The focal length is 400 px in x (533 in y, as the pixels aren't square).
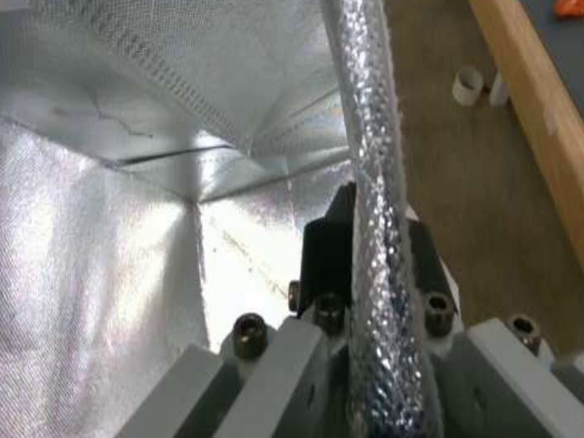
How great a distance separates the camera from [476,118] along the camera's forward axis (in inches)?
45.29

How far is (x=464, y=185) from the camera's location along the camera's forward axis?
1054mm

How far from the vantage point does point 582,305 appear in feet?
3.02

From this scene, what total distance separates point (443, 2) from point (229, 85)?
1406 mm

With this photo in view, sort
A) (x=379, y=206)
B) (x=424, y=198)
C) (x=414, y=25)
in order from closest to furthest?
(x=379, y=206), (x=424, y=198), (x=414, y=25)

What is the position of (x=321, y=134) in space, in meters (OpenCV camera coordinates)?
(0.018, -0.039, 0.243)

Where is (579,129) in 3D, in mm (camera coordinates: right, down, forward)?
(151, -35, 195)

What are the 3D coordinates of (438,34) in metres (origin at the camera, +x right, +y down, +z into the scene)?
(0.497, -0.467, 1.293)

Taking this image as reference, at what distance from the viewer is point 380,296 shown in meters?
0.08

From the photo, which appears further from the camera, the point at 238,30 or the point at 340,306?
the point at 238,30

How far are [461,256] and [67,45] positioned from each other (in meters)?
0.98

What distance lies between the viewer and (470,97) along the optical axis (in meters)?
1.17

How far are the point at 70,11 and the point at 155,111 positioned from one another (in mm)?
59

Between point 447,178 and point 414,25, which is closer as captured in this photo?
point 447,178

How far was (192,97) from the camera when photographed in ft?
0.60

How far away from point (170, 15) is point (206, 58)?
0.080 ft

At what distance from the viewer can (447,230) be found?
3.278ft

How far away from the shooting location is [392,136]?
9.4cm

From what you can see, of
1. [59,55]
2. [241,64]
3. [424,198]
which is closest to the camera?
[59,55]

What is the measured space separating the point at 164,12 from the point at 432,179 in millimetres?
1016

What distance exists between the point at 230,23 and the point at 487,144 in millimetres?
1127

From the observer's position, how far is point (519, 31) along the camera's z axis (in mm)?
227

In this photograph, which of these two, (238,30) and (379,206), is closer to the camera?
(379,206)
